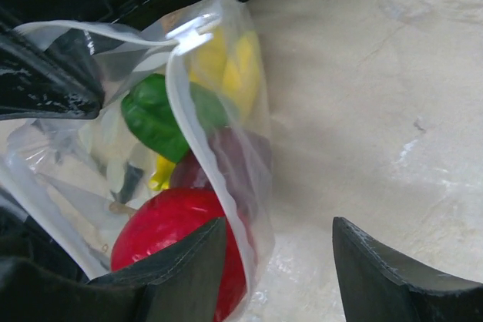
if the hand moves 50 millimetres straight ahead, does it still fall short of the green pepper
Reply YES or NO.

YES

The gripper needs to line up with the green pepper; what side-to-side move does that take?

left by 88 millimetres

